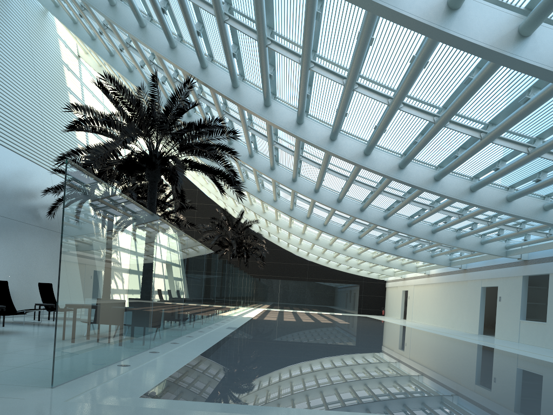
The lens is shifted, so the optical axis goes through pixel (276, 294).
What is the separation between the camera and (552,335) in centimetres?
1614

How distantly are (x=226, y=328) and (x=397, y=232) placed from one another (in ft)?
25.1

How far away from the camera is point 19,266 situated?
15.8 m

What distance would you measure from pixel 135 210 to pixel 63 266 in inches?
106

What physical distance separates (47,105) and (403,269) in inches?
851

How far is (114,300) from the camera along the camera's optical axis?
7222mm

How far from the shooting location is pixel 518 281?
1873 centimetres

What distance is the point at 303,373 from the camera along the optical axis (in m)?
7.87

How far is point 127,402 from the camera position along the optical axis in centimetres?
507

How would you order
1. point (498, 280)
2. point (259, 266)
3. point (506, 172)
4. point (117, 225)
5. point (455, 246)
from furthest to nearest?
1. point (259, 266)
2. point (498, 280)
3. point (455, 246)
4. point (506, 172)
5. point (117, 225)

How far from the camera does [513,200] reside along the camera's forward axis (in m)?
11.9

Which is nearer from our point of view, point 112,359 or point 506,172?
point 112,359

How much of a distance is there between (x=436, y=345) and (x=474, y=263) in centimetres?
945

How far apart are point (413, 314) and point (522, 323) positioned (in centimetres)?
1534

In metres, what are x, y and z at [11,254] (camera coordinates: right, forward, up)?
(-8.68, 15.41, 1.32)

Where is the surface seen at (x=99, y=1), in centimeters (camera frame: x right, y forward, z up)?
(-460, 1222, 761)

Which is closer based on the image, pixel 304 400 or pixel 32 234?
pixel 304 400

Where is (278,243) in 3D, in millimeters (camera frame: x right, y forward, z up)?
(171, 42556, 4673)

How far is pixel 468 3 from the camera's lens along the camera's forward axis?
234 inches

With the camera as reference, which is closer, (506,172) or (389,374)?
(389,374)

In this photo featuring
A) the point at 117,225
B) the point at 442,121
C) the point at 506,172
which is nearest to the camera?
the point at 117,225

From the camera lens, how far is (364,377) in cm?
789

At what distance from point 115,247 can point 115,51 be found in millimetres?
14807
